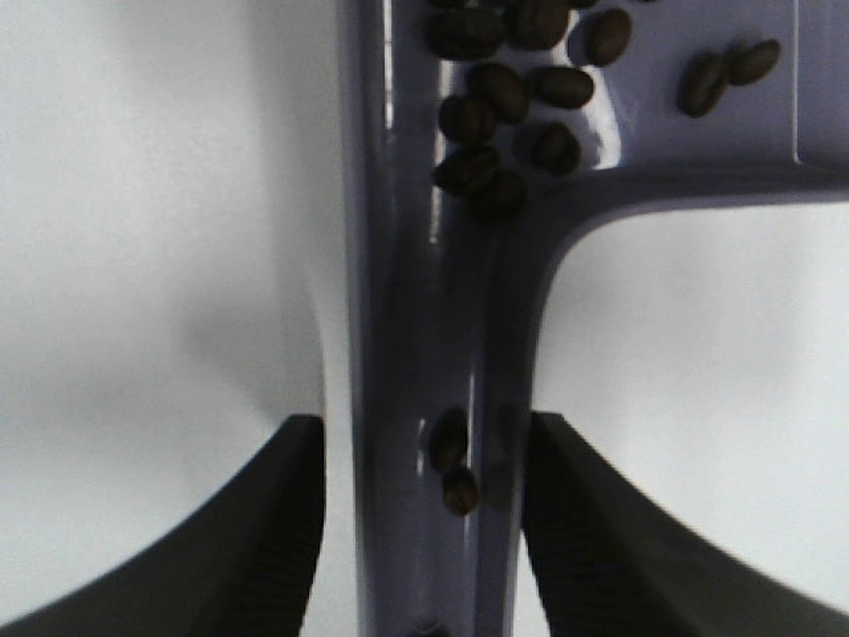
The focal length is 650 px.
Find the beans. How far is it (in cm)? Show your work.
Position in the image: (511, 94)
Endpoints: (477, 67), (525, 115)
Size in pixels = sqrt((525 - 477)**2 + (115 - 67)**2) = 68 px
Real size ~ 1.2 cm
Depth = focal length * real size / size in pixels = 650 * 1.2 / 68 = 11.5 cm
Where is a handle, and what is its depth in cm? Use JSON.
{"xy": [425, 332], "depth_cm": 12.7}
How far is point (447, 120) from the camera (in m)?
0.116
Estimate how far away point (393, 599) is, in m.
0.144
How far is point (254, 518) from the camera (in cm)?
8.5
